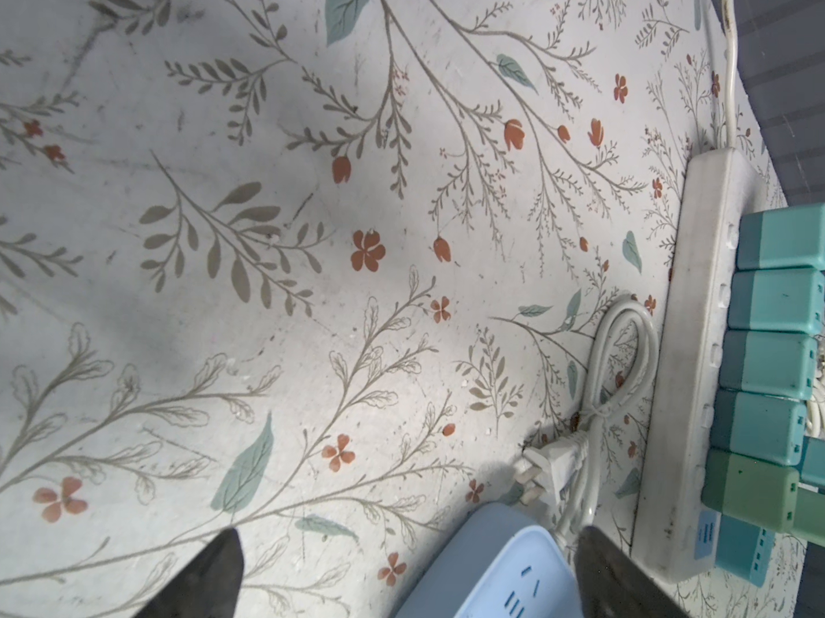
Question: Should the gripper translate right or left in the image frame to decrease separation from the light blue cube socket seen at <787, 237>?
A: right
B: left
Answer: A

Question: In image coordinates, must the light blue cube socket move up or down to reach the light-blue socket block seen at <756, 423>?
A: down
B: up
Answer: A

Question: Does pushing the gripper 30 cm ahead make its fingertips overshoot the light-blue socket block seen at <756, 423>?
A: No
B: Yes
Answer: B

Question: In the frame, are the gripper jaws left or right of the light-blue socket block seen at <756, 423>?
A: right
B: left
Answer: B

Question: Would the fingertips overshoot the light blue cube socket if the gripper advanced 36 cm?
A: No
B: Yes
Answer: B

